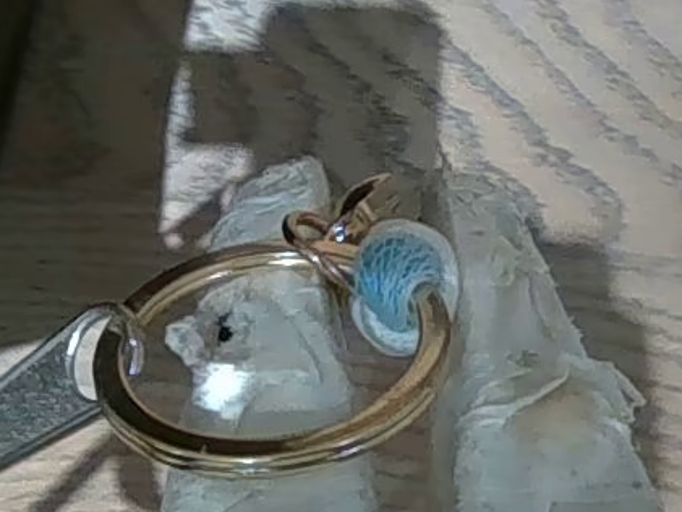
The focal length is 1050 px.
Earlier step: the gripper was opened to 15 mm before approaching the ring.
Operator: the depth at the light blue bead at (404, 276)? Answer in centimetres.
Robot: ~10 centimetres
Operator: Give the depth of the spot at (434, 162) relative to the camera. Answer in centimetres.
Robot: ~28 centimetres
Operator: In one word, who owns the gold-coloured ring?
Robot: Unknown
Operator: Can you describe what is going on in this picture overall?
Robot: A gold-coloured ring carrying a pale blue and clear bead and a small gold piece is seen close up over a wood-grain surface. Two whitish, rough-looking gripper fingers reach into the view, and a grey strap-like piece with a hole is looped on the ring at the left.
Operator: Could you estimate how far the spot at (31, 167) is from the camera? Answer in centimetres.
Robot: ~26 centimetres
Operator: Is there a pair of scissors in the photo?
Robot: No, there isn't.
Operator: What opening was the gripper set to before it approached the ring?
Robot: 15 mm
